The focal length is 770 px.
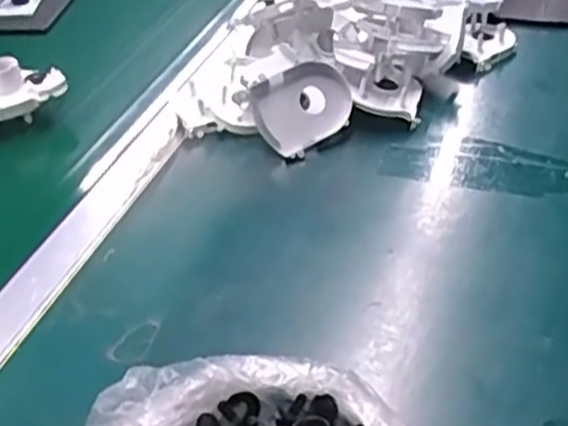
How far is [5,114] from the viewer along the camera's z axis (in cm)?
67.3

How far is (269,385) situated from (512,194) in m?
0.260

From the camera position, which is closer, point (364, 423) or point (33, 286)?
point (364, 423)

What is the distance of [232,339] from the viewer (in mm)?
491

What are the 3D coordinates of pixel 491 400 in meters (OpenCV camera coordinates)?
(0.120, 0.109, 0.444)

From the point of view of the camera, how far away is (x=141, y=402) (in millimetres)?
421

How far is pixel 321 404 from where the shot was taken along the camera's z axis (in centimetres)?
43.8

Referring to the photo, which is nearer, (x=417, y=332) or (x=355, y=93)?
(x=417, y=332)

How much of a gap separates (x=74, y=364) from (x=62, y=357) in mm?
11

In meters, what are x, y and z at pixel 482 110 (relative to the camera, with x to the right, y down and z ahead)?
(0.176, -0.091, 0.679)

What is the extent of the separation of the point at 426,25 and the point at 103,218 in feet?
1.107

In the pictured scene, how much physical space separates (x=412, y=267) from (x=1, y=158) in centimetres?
41.0

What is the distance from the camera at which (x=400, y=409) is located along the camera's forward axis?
439 millimetres

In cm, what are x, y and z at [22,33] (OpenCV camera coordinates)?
(-28.7, -19.7, 85.7)

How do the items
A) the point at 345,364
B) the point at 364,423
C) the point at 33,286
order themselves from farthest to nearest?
the point at 33,286, the point at 345,364, the point at 364,423

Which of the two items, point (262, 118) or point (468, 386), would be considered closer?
point (468, 386)

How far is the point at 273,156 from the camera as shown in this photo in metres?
0.637

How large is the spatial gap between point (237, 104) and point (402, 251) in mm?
207

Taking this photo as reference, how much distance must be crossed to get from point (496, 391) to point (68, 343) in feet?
0.873

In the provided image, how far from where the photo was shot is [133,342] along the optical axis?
49.1 cm

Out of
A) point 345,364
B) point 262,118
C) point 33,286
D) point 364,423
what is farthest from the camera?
point 262,118

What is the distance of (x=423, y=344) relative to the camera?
47.9 centimetres

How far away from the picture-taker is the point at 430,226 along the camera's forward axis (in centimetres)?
56.2
